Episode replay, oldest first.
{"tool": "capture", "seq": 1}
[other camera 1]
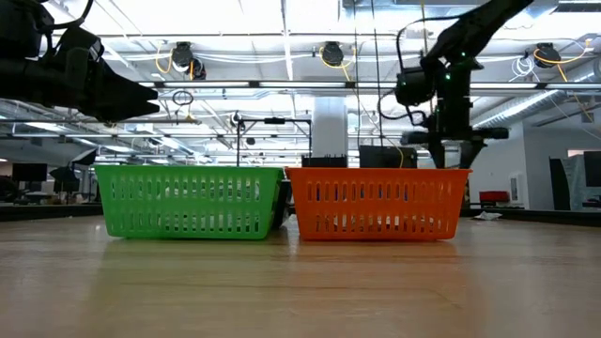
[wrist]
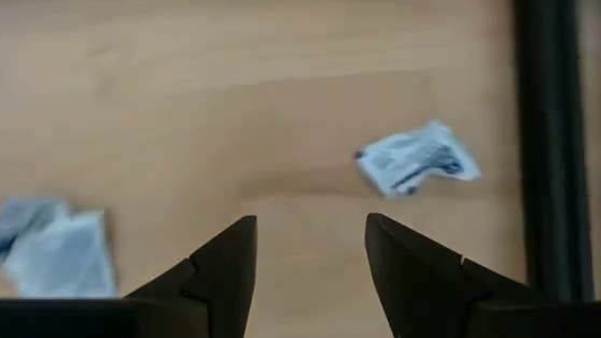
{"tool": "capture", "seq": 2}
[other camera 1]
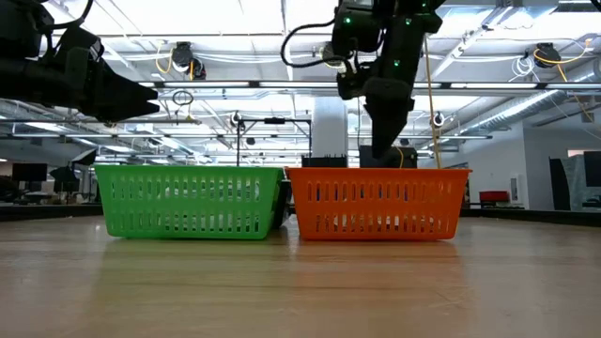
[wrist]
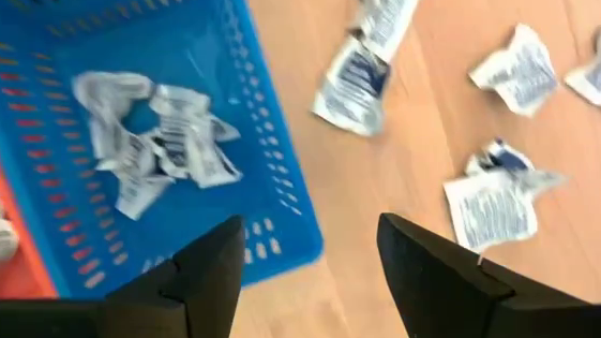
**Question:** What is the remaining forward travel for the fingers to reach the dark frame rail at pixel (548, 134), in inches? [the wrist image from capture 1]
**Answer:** 3.3 inches

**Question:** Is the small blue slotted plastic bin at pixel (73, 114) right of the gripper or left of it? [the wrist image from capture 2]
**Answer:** left

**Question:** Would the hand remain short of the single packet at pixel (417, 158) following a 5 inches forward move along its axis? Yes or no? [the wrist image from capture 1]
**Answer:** no

